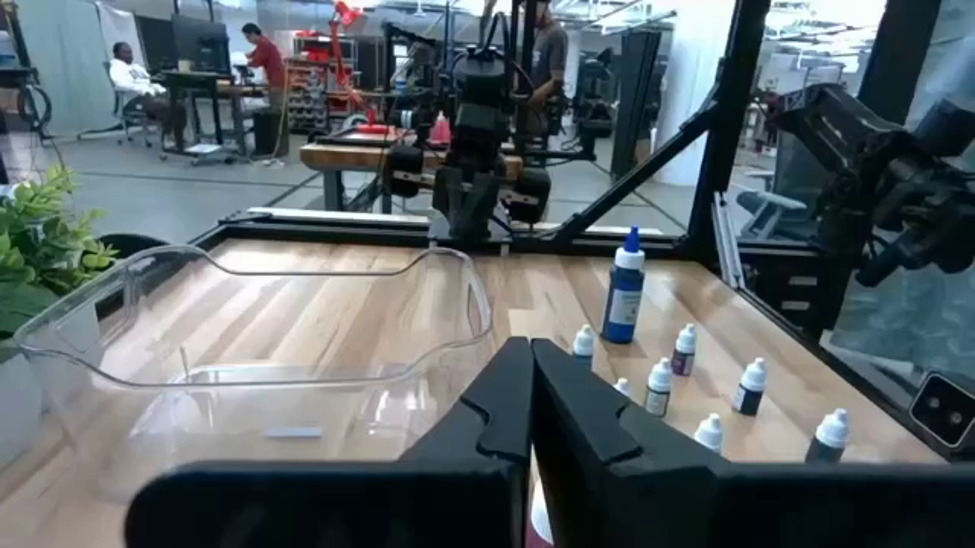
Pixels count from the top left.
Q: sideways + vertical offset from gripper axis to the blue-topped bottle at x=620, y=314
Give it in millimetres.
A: 110 right, then 134 down
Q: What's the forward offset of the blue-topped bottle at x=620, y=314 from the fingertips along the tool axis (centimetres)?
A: 32.8
